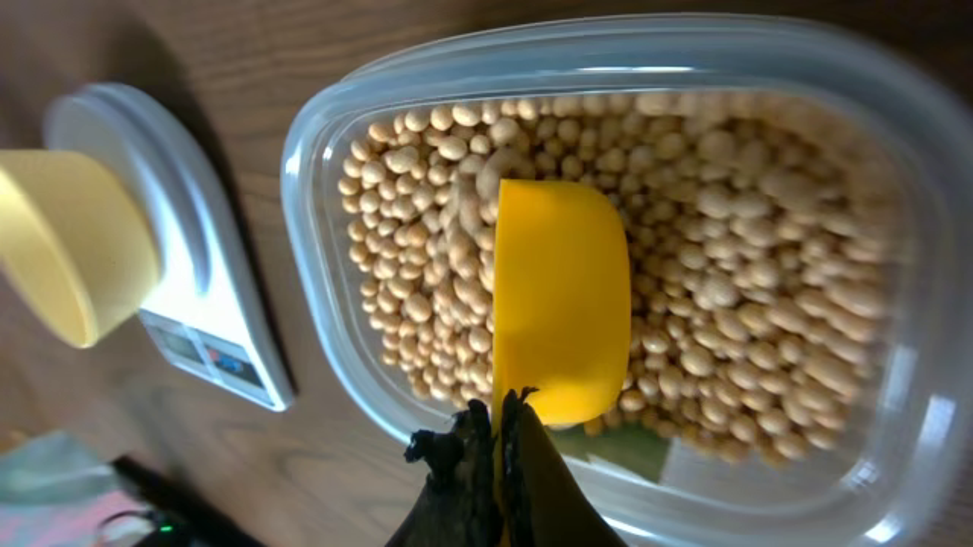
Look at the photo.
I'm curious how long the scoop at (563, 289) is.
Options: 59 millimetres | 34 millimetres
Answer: 59 millimetres
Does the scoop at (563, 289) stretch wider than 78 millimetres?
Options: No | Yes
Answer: No
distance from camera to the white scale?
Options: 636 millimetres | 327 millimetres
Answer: 327 millimetres
